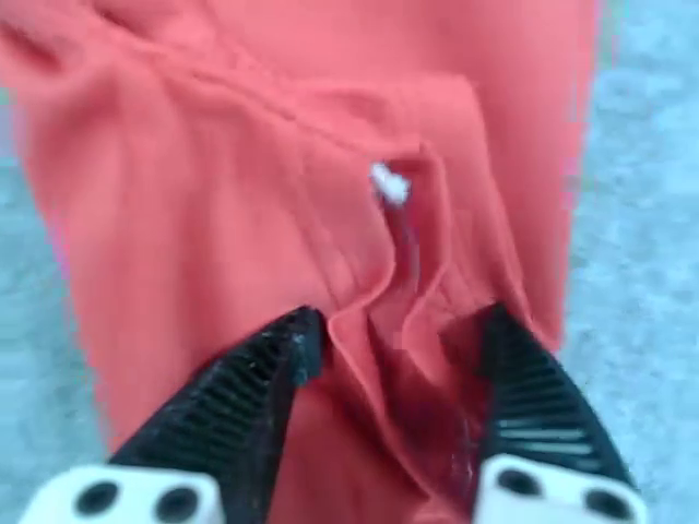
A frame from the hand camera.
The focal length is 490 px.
Q: Depth reading at pixel (378, 382)?
A: 20.5 cm
B: 5.3 cm
C: 13.0 cm
D: 8.3 cm
A: C
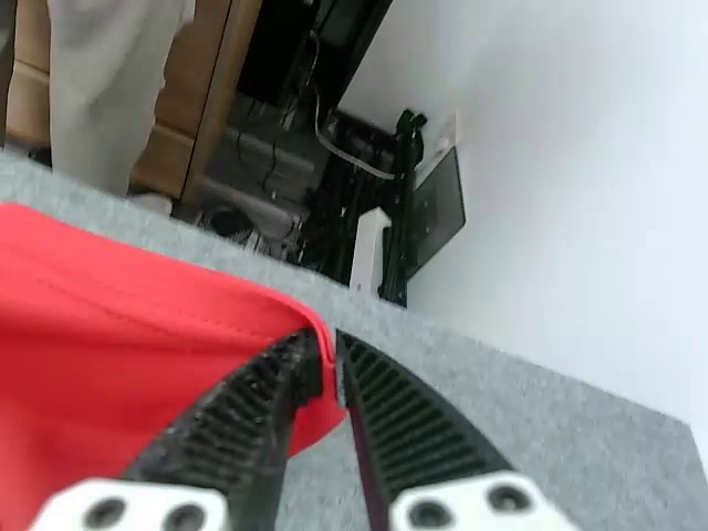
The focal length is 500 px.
Q: Depth reading at pixel (558, 433)?
A: 4.4 cm
B: 19.5 cm
C: 41.3 cm
D: 9.2 cm
A: C
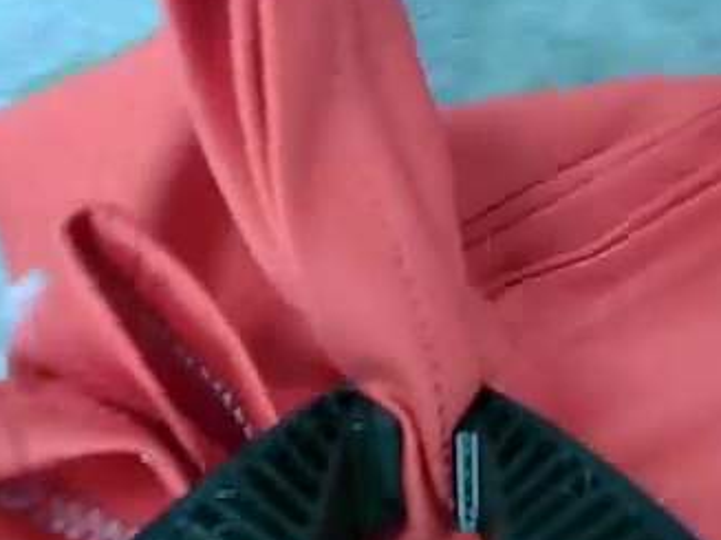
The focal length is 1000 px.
Q: Depth reading at pixel (192, 508)?
A: 7.1 cm
B: 10.4 cm
C: 4.9 cm
D: 15.2 cm
A: B
